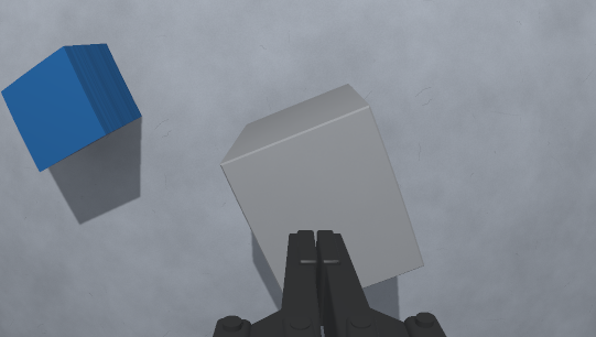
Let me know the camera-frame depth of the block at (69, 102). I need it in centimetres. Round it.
Approx. 21 cm
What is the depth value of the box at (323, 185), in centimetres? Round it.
Approx. 18 cm
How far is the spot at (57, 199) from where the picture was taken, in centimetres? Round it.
Approx. 29 cm
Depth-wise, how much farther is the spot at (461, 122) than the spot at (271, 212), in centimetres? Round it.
Approx. 8 cm
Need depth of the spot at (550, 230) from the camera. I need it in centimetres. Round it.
Approx. 29 cm
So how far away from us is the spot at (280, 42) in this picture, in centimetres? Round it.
Approx. 25 cm
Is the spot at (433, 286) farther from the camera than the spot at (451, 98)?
Yes
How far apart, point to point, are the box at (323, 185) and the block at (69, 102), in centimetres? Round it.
Approx. 15 cm
